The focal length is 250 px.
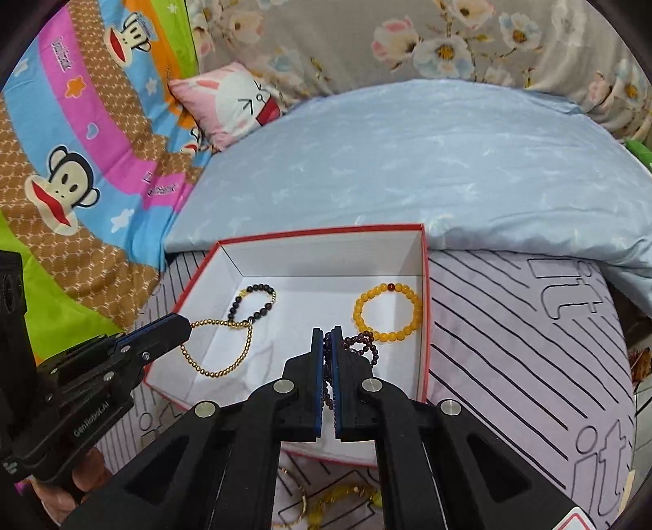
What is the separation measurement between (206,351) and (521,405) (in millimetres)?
312

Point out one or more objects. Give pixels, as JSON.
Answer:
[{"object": "gold bead chain", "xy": [212, 347]}]

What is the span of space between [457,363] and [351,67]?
98.9 centimetres

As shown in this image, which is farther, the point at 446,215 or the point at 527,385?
the point at 446,215

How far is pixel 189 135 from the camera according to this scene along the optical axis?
0.631 m

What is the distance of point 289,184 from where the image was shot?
0.387 metres

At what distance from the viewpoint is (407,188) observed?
29.6 cm

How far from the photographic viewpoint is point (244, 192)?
1.368ft

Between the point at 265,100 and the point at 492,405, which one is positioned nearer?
the point at 492,405

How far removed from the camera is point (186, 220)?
0.424 meters

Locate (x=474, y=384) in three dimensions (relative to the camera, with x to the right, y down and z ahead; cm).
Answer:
(11.4, 8.6, 15.9)

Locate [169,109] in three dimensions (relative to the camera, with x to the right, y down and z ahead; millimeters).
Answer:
(-527, -550, 582)

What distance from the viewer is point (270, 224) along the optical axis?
0.322m

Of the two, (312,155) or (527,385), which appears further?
(312,155)

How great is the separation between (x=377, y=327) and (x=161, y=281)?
0.380 m

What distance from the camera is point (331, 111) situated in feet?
2.239

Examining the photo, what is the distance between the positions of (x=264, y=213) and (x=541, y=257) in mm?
365

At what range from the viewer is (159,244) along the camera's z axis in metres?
0.400
